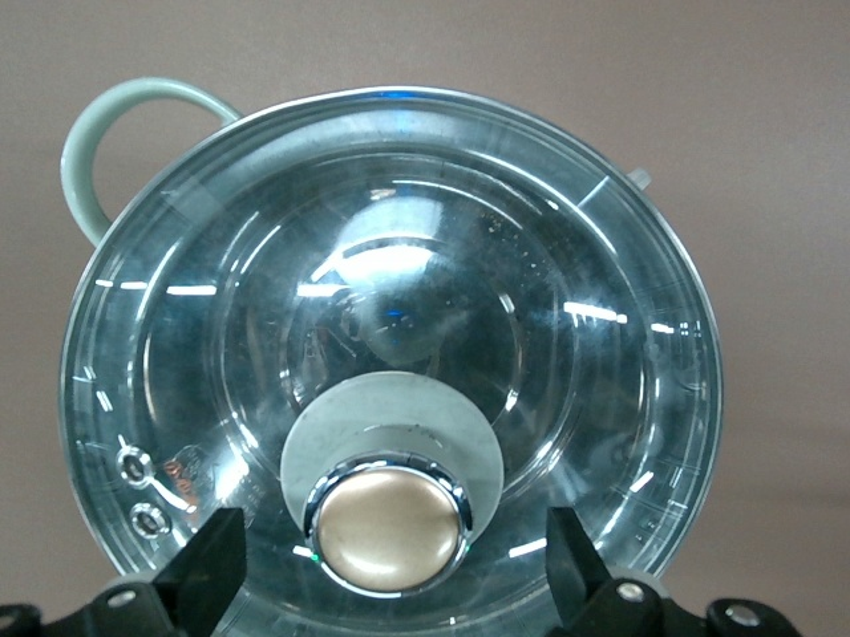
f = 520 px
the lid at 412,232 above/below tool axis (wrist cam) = up by 9.4cm
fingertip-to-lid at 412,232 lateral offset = right by 0.4cm
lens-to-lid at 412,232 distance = 19.5cm
